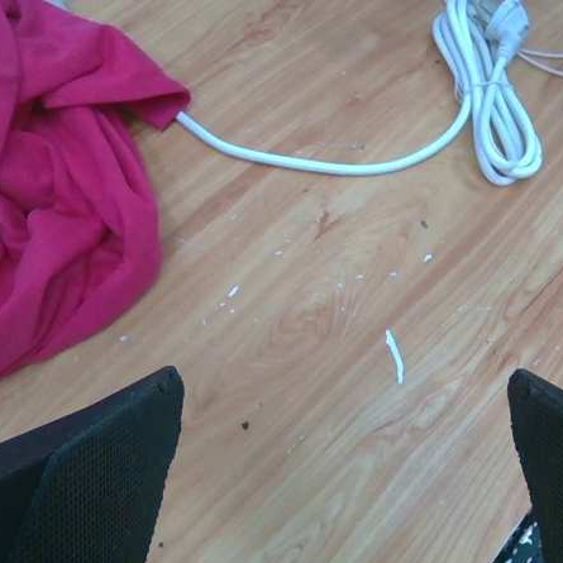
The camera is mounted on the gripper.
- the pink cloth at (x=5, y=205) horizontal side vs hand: left
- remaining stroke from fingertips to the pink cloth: 0.16 m
